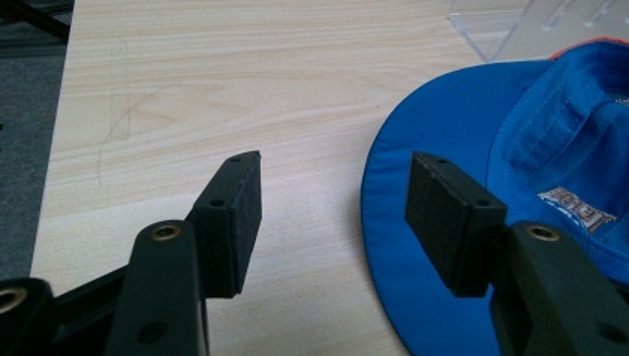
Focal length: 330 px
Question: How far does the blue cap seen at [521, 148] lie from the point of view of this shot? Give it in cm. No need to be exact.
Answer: 17 cm.

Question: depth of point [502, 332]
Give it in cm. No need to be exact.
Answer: 7 cm.

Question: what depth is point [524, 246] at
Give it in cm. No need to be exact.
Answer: 7 cm.

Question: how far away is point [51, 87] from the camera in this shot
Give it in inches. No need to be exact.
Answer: 38 in.

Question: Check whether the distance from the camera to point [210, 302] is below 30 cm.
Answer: Yes.

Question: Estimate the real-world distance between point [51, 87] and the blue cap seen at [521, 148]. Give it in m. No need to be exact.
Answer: 1.21 m.

